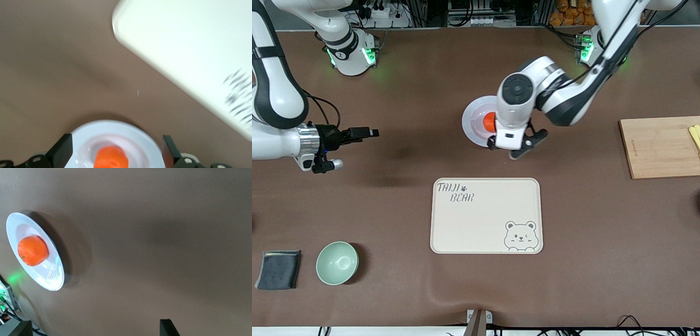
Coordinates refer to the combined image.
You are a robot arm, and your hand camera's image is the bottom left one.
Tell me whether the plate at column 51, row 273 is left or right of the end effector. left
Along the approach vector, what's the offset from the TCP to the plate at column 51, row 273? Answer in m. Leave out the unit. 0.387
